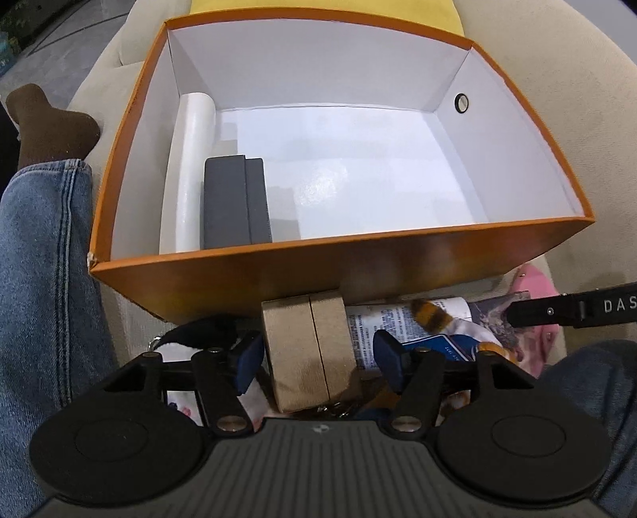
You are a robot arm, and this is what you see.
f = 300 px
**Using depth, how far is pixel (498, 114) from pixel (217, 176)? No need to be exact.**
About 25 centimetres.

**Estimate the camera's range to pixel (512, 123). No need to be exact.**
Pixel (512, 123) sits about 20 centimetres away.

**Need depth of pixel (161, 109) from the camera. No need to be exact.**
About 17 centimetres.

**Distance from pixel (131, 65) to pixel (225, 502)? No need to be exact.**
Approximately 54 centimetres.

